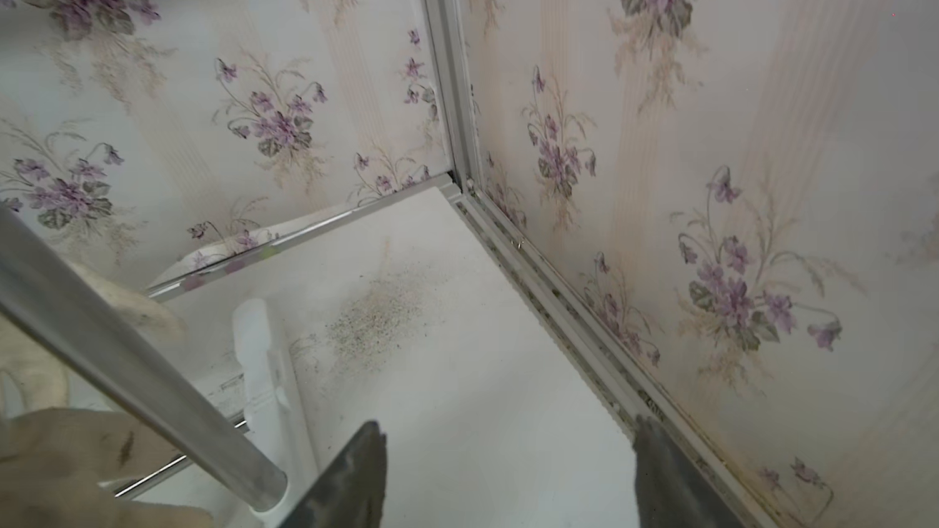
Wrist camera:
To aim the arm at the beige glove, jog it twenty centimetres left and eight centimetres down.
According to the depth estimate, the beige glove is sixteen centimetres from the camera.
